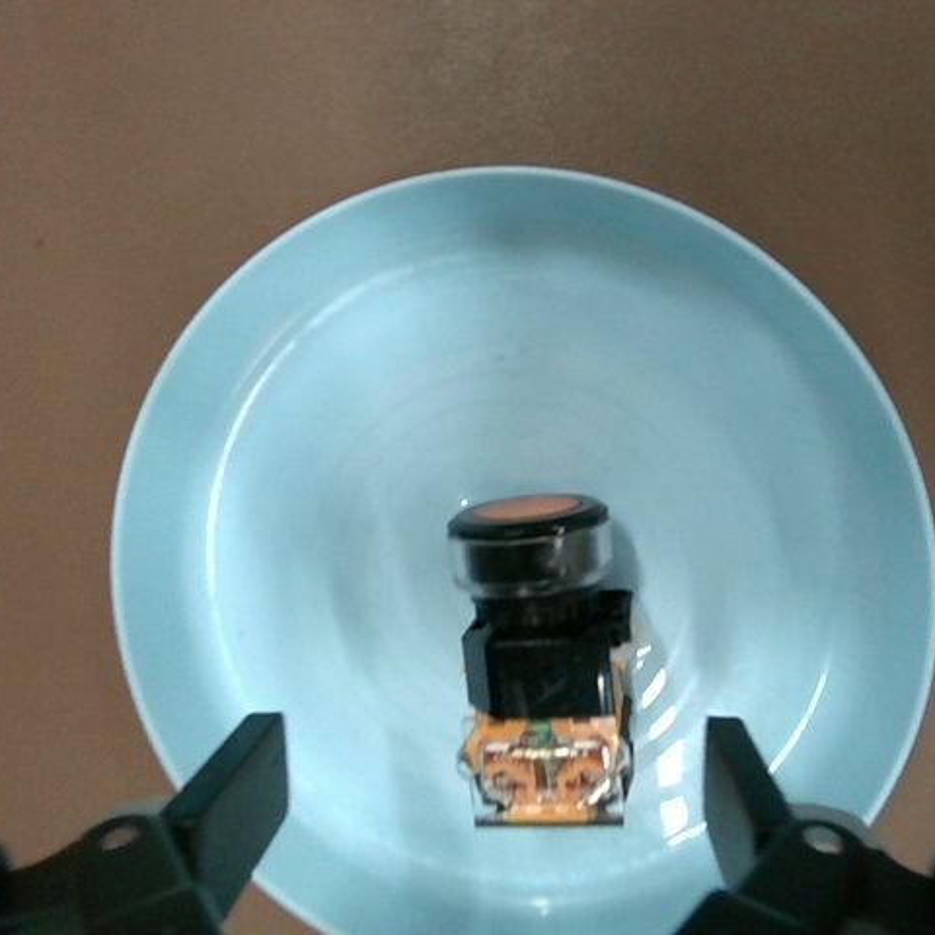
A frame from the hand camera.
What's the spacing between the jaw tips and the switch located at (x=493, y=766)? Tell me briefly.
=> 0.005 metres from the fingertips.
